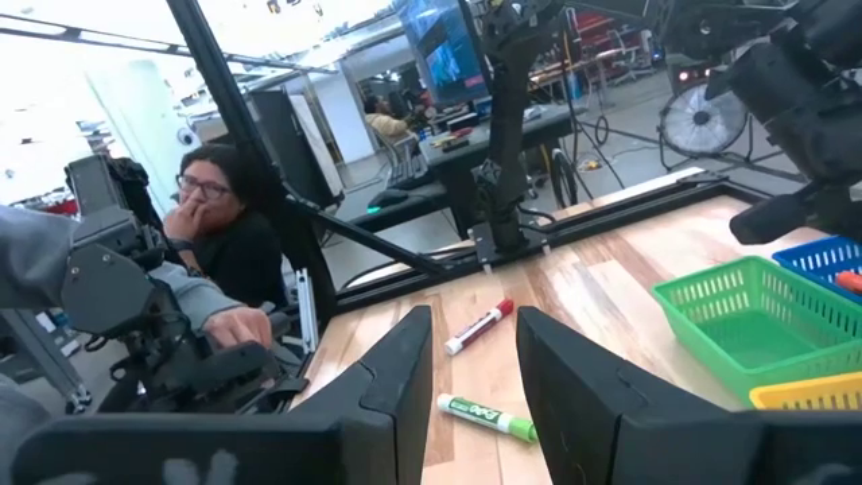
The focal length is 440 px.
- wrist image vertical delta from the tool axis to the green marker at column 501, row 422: down: 24.7 centimetres
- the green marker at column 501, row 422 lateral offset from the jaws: right: 5.5 centimetres
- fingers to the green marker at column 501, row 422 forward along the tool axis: 23.3 centimetres
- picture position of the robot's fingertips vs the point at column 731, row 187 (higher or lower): lower
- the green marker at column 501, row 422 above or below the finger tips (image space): below
